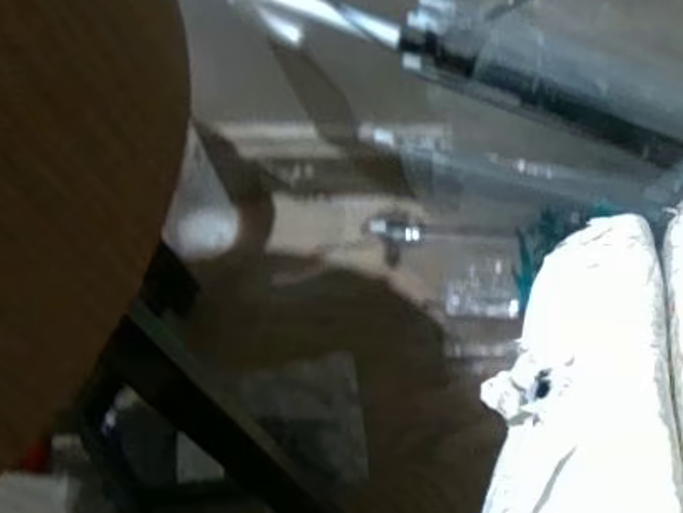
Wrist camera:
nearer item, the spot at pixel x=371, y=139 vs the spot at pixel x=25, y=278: spot at pixel x=25, y=278
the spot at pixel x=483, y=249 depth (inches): 33.5
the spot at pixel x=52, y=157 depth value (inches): 13.1
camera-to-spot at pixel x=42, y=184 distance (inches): 13.0
